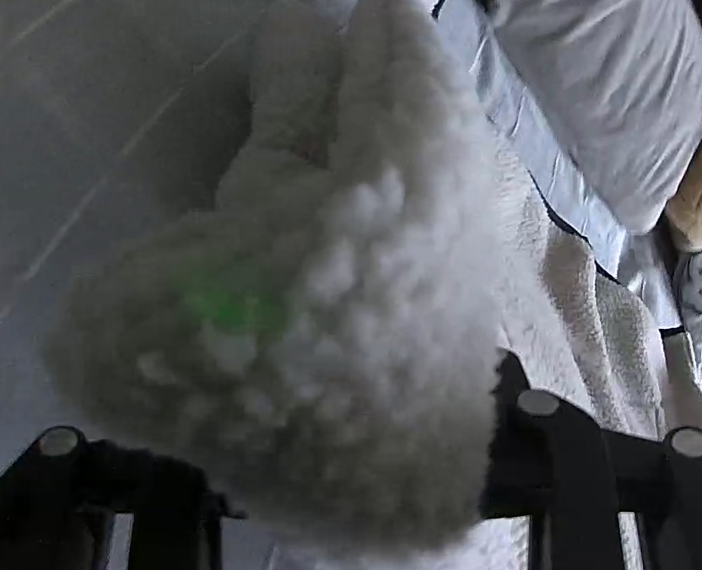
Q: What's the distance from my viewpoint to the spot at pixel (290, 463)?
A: Depth: 70mm.
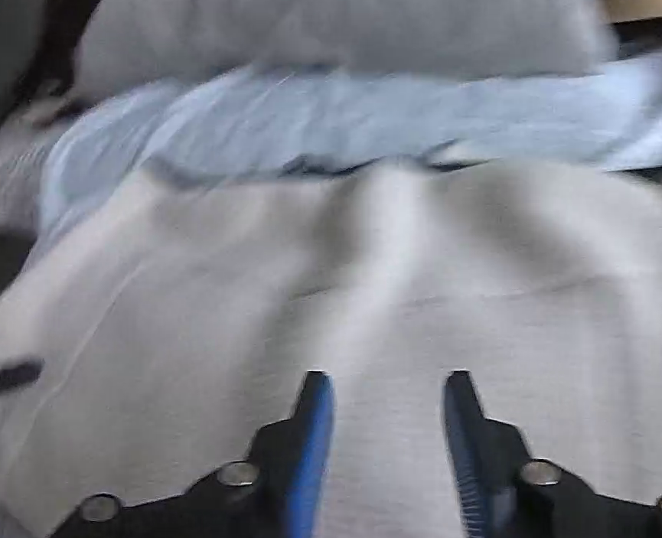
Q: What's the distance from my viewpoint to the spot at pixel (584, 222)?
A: Depth: 239mm.
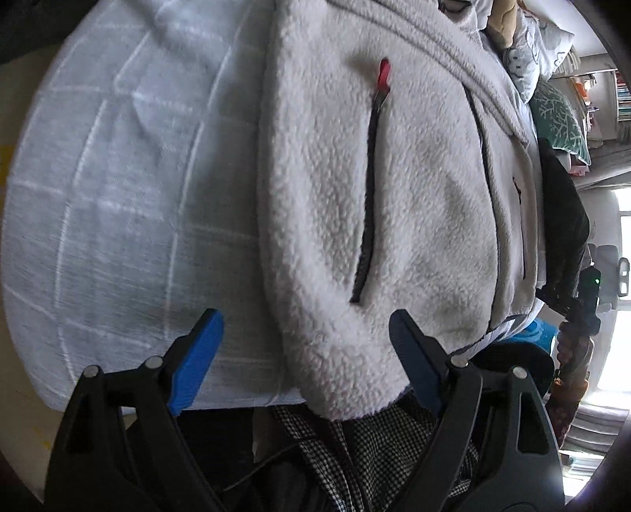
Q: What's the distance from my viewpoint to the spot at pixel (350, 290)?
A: Depth: 144mm.
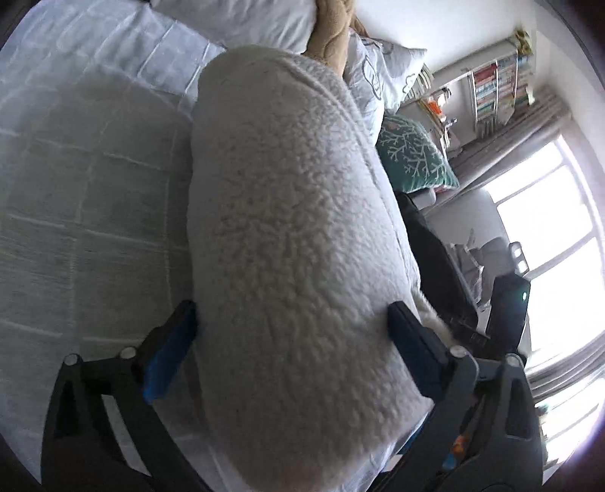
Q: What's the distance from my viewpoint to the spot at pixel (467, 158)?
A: Depth: 1651mm.
